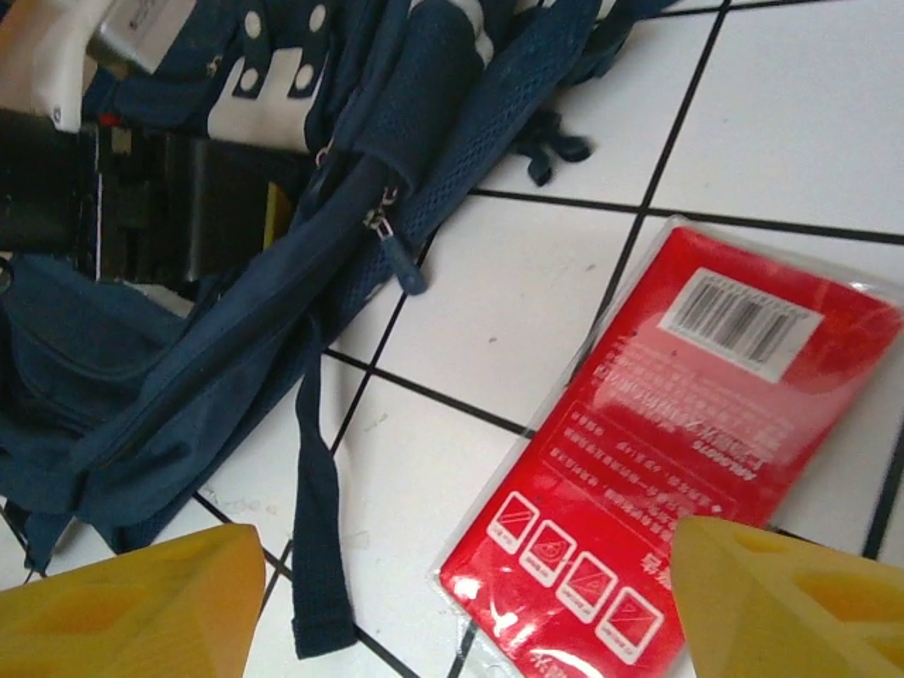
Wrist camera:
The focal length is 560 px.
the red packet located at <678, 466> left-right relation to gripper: right
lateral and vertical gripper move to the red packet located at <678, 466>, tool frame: right by 6.9 centimetres / down by 4.0 centimetres
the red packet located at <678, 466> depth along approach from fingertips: 7.2 centimetres
